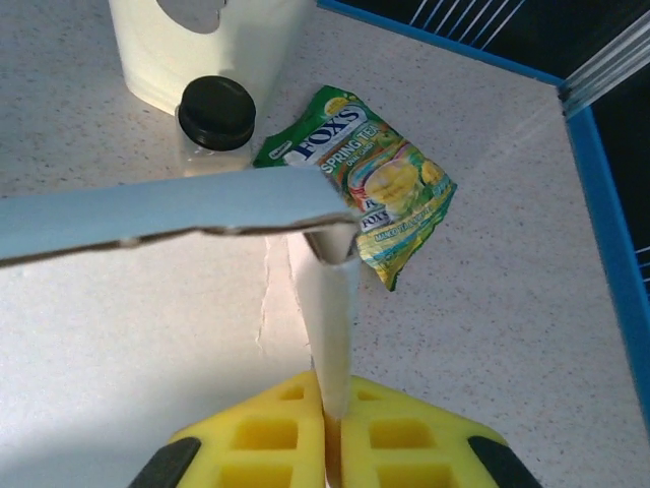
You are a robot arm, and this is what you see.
### How far must you still advance to be level with the sweet packet at (391, 193) (cm)?
24.5

### Determine the axial distance between the fingertips and the black-lidded jar at (215, 117). Answer in cm.
16.2

### How far to the side of the end effector does the black-lidded jar at (215, 117) lie (cm)? Count left as positive.
6.4

### Which side of the fingers is the sweet packet at (391, 193) on, and how far over (cm)? Count left as positive.
-5.1

### Looking at this wrist-camera photo, should the end effector go up or down to be pointed right at the black-lidded jar at (215, 117)?
up

